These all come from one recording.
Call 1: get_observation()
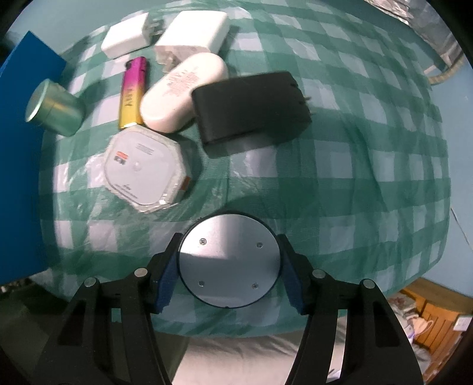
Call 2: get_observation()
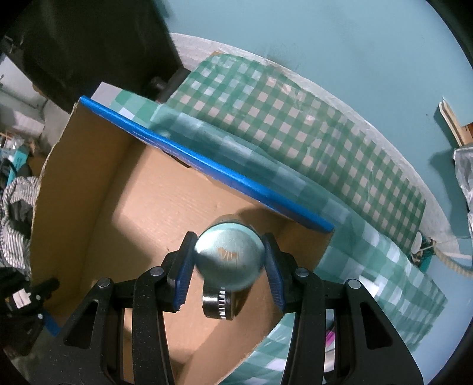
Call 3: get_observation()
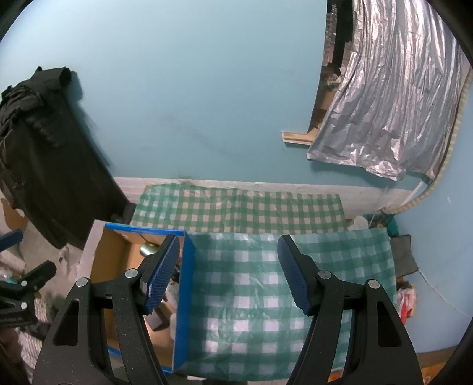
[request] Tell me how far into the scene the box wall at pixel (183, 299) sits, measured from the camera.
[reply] 30.8 centimeters
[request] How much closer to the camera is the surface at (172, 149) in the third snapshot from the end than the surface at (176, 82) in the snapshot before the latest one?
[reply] 66.1 centimeters
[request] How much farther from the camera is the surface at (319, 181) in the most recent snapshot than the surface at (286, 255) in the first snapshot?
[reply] 78.2 centimeters
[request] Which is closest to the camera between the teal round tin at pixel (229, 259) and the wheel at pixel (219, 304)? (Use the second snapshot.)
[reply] the teal round tin
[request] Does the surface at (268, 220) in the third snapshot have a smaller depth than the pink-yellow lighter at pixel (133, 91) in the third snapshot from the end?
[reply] no
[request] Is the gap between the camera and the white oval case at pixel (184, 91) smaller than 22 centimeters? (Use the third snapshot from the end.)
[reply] yes
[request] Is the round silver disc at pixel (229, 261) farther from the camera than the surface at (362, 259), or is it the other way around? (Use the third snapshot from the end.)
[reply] the surface at (362, 259)
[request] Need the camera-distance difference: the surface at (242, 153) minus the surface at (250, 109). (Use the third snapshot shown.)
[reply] 17.4 centimeters
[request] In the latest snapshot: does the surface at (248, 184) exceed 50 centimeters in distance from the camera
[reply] yes
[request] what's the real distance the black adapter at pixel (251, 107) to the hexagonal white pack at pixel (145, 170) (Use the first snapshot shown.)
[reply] 8.0 centimeters
